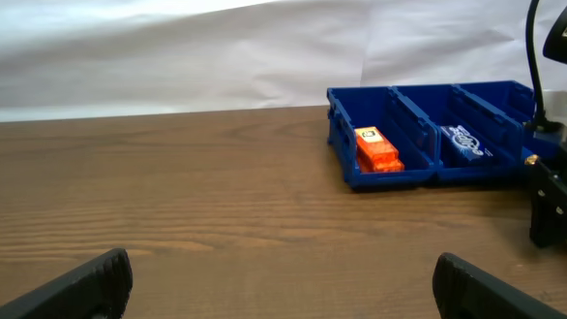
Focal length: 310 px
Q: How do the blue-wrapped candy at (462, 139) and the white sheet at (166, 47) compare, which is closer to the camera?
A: blue-wrapped candy
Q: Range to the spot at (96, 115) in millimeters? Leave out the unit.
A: 606
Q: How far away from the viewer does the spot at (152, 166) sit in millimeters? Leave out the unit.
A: 453
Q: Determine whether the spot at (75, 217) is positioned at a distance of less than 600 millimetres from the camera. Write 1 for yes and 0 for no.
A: 1
